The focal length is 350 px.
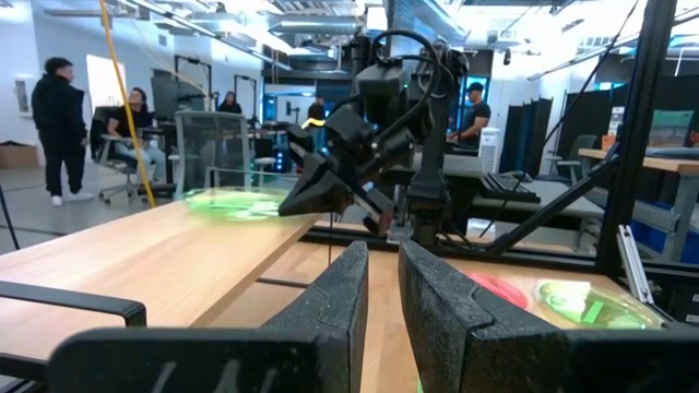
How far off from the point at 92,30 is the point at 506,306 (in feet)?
22.32

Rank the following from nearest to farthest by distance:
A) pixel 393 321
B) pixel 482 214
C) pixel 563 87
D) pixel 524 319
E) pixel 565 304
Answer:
pixel 524 319, pixel 393 321, pixel 565 304, pixel 482 214, pixel 563 87

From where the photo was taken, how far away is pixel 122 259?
292 mm

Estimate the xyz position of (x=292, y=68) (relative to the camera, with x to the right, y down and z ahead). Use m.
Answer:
(-0.864, -1.896, 5.086)

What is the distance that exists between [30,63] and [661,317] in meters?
6.73

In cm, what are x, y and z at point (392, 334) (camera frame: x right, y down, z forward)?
(5.4, 17.9, 46.8)

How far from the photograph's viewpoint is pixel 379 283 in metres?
0.62

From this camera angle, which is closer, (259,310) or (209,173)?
(259,310)

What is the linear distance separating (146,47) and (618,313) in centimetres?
594.6

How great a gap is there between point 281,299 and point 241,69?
516.0 cm

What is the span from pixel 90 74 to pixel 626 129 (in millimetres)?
6537

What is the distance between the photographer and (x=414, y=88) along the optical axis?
564 millimetres

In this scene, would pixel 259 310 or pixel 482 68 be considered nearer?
pixel 259 310

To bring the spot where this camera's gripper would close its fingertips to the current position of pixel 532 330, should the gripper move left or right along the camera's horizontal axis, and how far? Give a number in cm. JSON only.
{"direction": "right", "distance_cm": 1.9}

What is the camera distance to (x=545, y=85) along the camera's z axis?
4.68m

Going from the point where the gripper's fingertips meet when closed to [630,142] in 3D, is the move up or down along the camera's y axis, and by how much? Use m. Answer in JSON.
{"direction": "up", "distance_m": 0.129}

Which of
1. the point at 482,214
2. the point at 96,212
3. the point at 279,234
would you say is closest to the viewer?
the point at 279,234

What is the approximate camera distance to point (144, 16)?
191.38 inches

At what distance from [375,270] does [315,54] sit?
16.379ft

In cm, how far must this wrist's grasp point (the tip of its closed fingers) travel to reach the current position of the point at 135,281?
22.8

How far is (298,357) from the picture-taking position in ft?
0.11

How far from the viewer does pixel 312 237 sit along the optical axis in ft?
2.65

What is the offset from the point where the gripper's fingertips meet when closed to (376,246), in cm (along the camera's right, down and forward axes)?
(4.4, 8.5, 68.1)

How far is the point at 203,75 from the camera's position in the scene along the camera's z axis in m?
4.84

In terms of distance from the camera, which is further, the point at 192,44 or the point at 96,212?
the point at 192,44

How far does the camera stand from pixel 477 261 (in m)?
0.75

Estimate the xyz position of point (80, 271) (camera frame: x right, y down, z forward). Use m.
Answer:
(-0.207, 0.055, 0.267)
